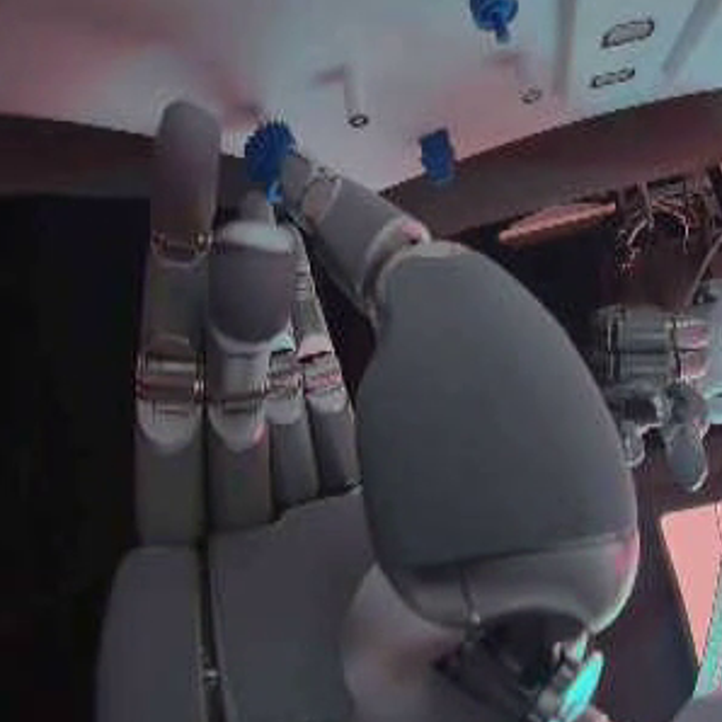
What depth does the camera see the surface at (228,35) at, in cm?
7.3 cm
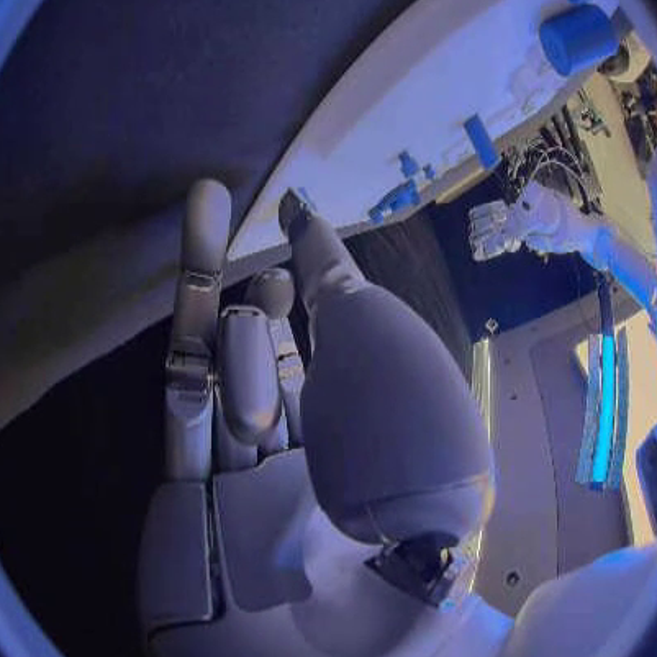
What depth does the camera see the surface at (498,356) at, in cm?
233.2 cm
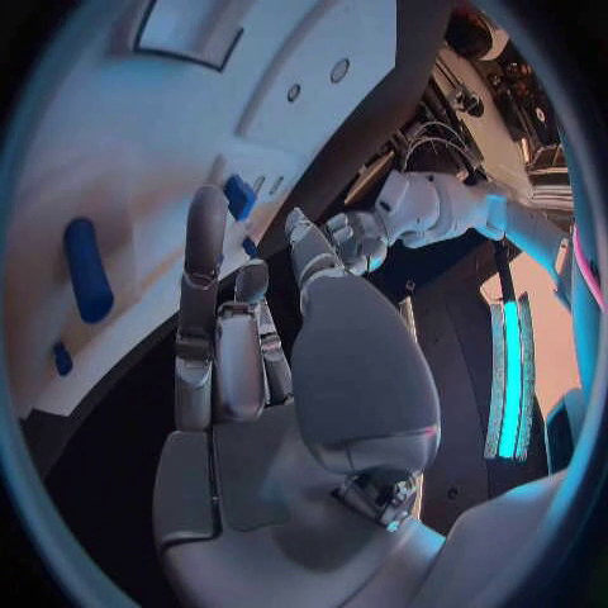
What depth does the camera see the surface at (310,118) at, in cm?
12.7 cm
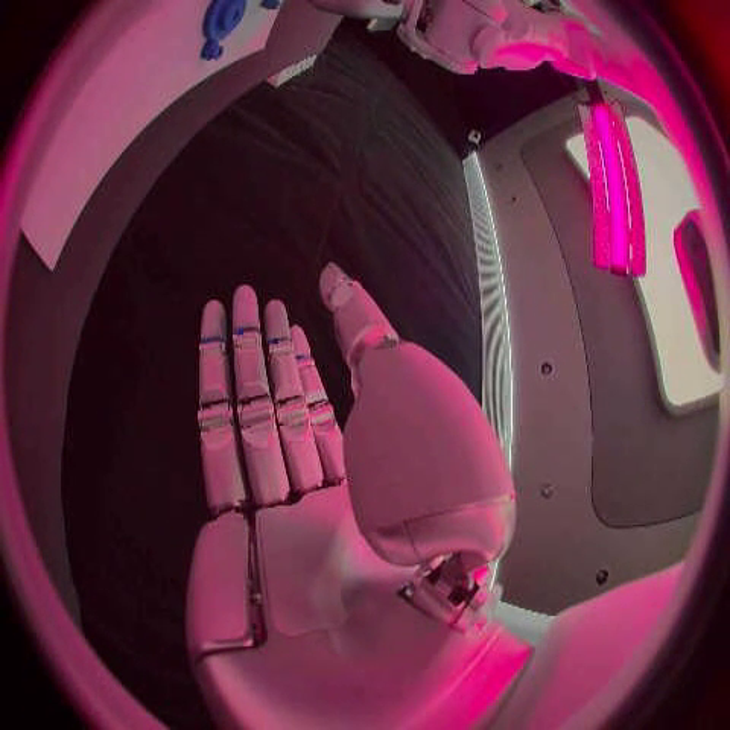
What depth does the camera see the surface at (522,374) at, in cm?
117.2 cm
